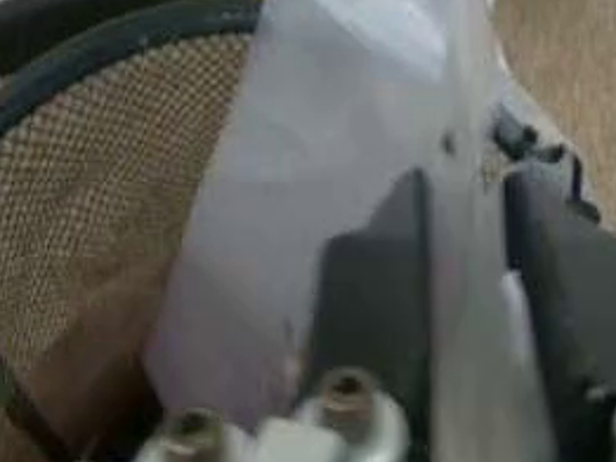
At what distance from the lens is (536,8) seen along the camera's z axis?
0.584m

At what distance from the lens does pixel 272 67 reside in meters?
0.223

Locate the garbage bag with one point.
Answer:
(364,8)

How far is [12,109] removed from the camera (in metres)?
0.224

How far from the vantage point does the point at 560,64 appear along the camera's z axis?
0.573 m

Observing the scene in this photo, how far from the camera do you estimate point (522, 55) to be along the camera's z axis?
0.571 metres

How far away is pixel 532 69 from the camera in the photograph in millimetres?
567
